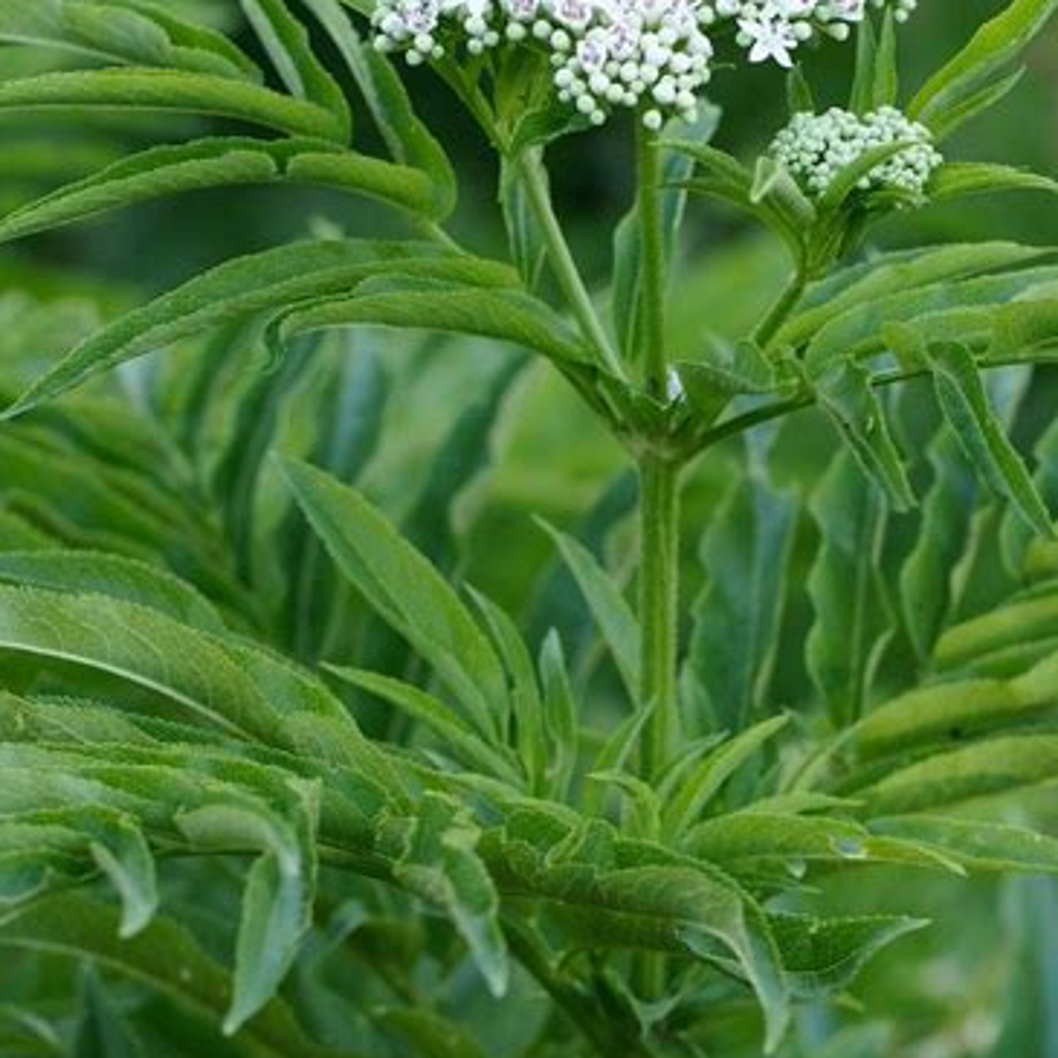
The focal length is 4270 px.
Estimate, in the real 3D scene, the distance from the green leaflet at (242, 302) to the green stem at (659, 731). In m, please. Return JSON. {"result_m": 0.13}
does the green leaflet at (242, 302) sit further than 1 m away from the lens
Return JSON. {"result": false}
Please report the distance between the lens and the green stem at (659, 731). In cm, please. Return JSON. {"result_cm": 87}
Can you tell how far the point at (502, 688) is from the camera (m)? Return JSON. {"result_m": 0.87}
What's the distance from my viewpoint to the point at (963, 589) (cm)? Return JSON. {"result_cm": 97}
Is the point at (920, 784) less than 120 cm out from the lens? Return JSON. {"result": true}
